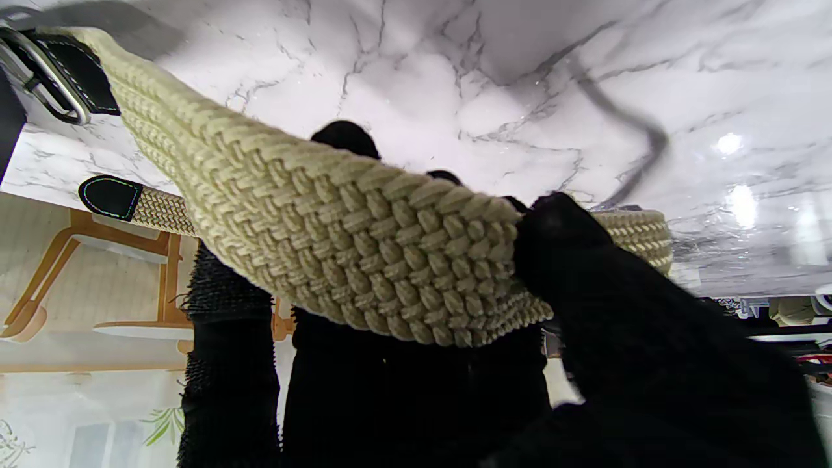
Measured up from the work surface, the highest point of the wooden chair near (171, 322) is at 13.0 cm.
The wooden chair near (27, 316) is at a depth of 42.7 cm.
